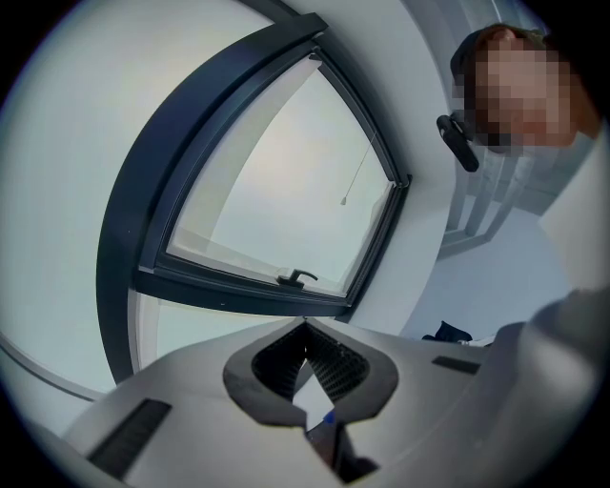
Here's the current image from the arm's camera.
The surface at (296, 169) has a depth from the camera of 413 millimeters.
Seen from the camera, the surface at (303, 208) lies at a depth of 470 millimeters.
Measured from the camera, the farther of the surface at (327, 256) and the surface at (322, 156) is the surface at (327, 256).
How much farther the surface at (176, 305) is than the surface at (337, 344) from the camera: 226 millimeters.
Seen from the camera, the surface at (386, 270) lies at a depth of 694 millimeters.
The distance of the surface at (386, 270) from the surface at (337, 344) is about 756 millimeters.
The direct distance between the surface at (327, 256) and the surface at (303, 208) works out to 247 millimeters.
